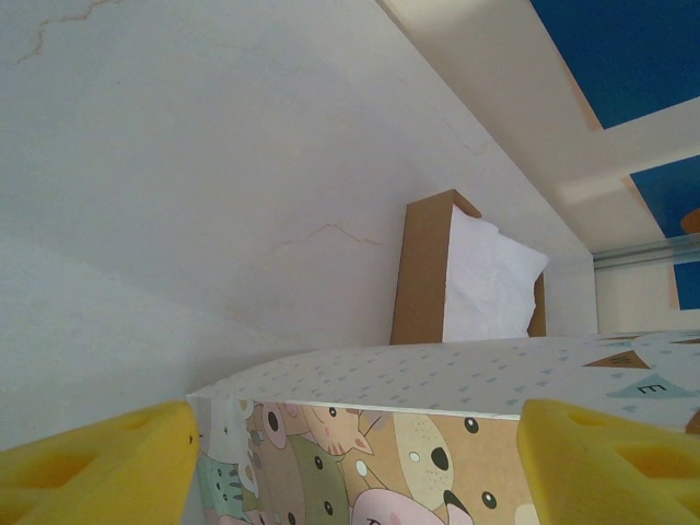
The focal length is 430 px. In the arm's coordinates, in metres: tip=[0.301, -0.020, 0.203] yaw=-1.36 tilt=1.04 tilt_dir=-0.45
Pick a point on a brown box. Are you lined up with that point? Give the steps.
Brown box: at (419, 308)
Spot straight below the gripper: (94, 408)
Gap right in the image ~ 0.241 m
Gap up in the image ~ 0.080 m
Image right, in the arm's axes = (cos(yaw), sin(yaw)) = (cos(-1.36), sin(-1.36)) = (0.209, -0.978)
Image up, in the arm's axes = (-sin(yaw), cos(yaw)) = (0.978, 0.209)
Move = gap right * image right + gap up * image up = 0.241 * (0.209, -0.978) + 0.080 * (0.978, 0.209) = (0.129, -0.219) m
Goal = tip + move = (0.301, -0.020) + (0.129, -0.219) = (0.430, -0.239) m
Distance to move = sqrt(0.129**2 + (-0.219)**2) = 0.254 m
Lined up (within 0.02 m)? 0.254 >= 0.02, so no
